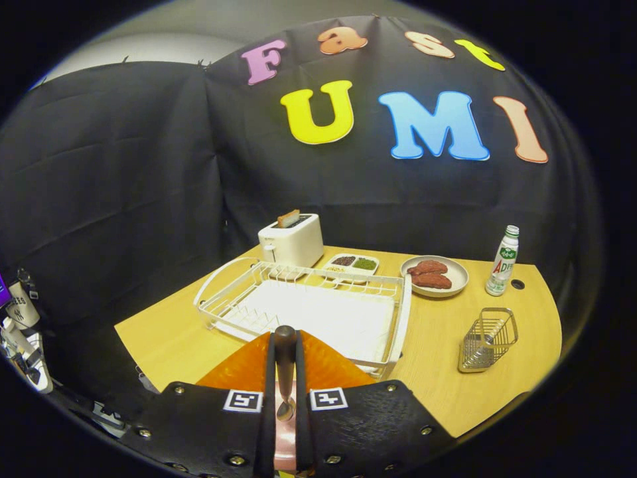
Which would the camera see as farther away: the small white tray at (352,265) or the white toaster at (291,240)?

small white tray

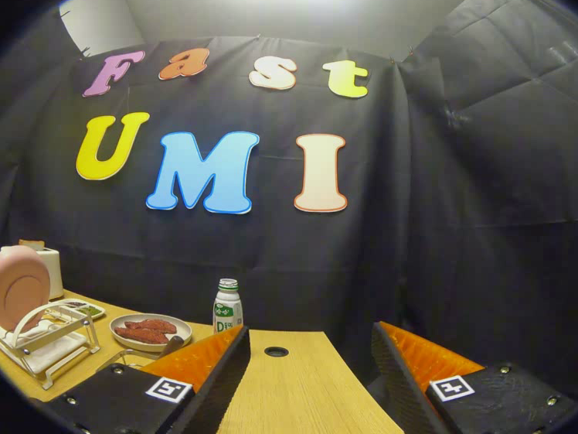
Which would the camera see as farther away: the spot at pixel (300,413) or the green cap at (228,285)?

green cap at (228,285)

